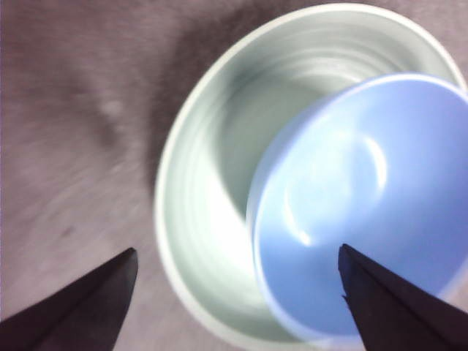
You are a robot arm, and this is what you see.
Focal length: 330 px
Question: Give the lateral move that would center the gripper on the plate seen at (197, 220). Give it in millimetres.
Answer: For the plate seen at (197, 220): 24 mm to the left.

Question: Distance, please: fingertips to the bowl seen at (365, 204). Give it in millimetres.
Answer: About 116 mm straight-line.

Question: How far forward, along the gripper's axis, is the plate seen at (197, 220) from the tips of the jaws? Give it in millimetres.
Answer: The plate seen at (197, 220) is 58 mm ahead.

